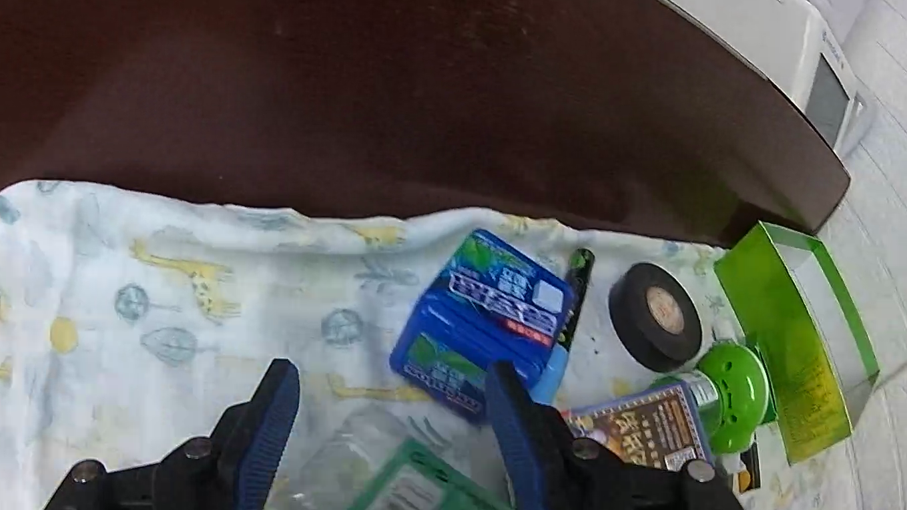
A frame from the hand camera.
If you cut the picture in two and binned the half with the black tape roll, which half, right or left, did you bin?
Right.
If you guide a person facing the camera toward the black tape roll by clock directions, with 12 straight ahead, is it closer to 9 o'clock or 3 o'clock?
9 o'clock.
